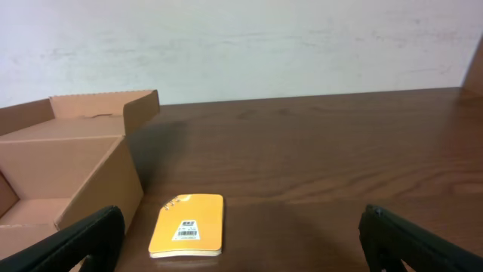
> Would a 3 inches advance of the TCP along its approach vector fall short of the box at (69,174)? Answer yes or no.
Yes
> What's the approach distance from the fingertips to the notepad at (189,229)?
About 138 millimetres
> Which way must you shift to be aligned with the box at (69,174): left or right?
Left
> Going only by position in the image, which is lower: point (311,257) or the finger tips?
Point (311,257)
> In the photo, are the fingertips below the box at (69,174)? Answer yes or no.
Yes
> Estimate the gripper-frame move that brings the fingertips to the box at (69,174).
Left 232 millimetres; down 115 millimetres; forward 204 millimetres
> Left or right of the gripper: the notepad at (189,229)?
Left
